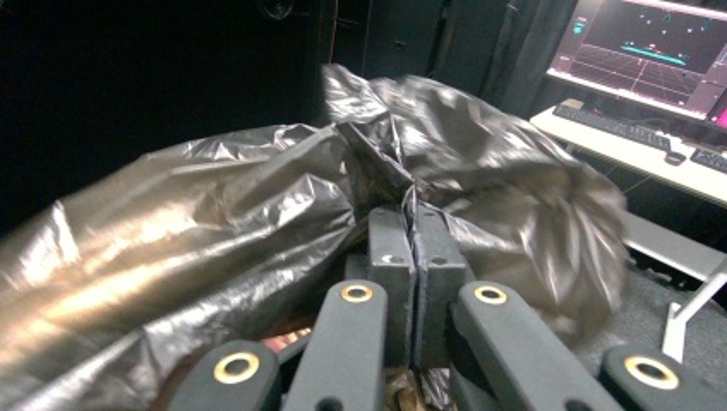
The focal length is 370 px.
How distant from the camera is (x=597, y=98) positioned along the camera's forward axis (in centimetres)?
163.1

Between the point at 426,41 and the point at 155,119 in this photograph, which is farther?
the point at 426,41

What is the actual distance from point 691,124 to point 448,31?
40.58 inches

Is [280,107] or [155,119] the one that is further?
[280,107]

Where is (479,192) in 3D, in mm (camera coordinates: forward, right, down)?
(157, 49, -5)

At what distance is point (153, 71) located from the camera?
3.531ft

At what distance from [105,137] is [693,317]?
2.459 meters

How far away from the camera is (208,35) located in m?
1.158

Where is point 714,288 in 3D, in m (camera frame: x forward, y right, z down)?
(1.493, 1.415, 0.337)

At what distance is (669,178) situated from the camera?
1138 millimetres

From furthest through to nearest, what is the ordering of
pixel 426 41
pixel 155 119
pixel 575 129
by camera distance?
pixel 426 41 → pixel 575 129 → pixel 155 119

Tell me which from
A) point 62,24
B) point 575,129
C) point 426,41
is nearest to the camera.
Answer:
point 62,24

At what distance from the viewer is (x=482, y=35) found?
5.679 feet

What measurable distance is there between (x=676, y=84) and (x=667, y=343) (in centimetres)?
105.6

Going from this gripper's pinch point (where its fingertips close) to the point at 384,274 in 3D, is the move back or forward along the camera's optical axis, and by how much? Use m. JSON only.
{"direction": "back", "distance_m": 0.027}

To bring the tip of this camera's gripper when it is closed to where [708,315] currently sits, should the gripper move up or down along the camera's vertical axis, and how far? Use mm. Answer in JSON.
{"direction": "down", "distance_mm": 516}

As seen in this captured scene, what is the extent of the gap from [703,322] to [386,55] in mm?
1890

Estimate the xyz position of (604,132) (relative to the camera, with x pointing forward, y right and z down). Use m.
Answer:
(1.378, 0.899, -0.270)

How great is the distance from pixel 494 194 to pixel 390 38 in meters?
1.593

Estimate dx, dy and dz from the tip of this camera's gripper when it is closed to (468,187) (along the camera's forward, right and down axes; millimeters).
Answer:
(42, 35, -14)

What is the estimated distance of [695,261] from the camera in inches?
59.30

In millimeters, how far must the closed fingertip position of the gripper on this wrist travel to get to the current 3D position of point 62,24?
1109

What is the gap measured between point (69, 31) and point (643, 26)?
1.914 m

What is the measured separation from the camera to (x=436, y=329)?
0.288ft

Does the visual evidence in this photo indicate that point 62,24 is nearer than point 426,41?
Yes

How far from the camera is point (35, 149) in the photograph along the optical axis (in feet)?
3.018

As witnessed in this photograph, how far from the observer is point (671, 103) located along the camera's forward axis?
147.7cm
